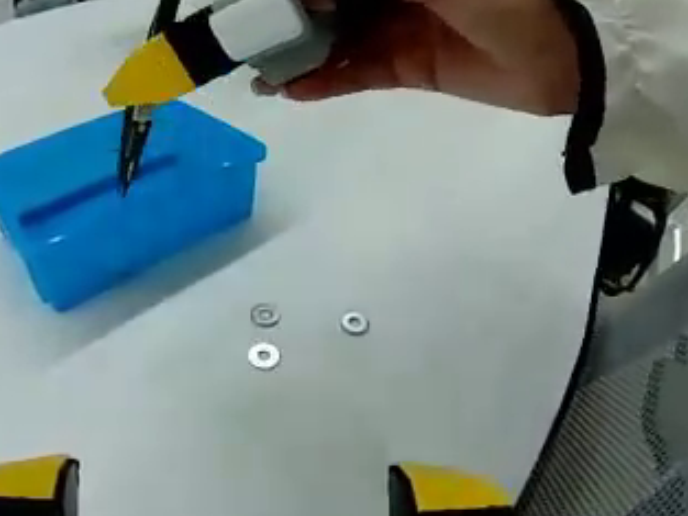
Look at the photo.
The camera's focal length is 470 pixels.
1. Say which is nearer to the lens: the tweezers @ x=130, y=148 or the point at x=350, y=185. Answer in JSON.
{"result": "tweezers @ x=130, y=148"}
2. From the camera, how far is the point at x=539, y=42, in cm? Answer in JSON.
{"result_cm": 15.2}
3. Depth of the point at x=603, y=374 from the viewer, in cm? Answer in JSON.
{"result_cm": 26.6}
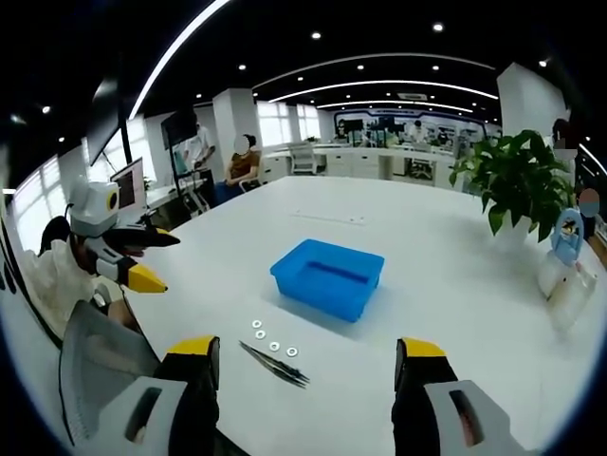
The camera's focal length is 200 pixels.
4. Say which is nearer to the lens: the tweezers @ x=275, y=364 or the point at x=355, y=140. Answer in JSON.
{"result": "tweezers @ x=275, y=364"}
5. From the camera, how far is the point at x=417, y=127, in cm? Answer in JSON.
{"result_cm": 367.7}
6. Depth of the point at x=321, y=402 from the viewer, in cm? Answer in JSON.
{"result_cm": 18.1}
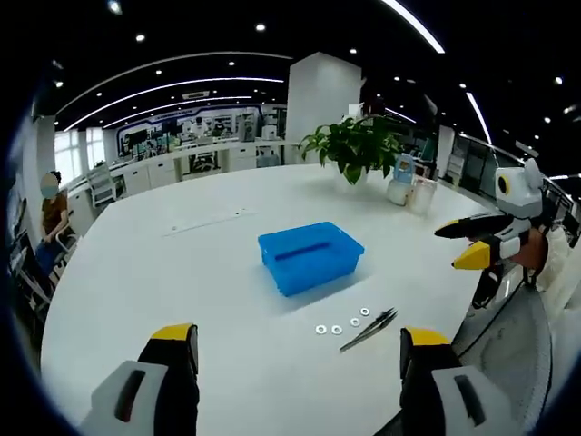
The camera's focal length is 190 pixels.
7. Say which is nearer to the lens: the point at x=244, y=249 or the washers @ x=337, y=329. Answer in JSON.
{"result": "washers @ x=337, y=329"}
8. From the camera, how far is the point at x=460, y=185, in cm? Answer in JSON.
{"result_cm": 381.5}
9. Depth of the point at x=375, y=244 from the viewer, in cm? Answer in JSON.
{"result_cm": 44.6}
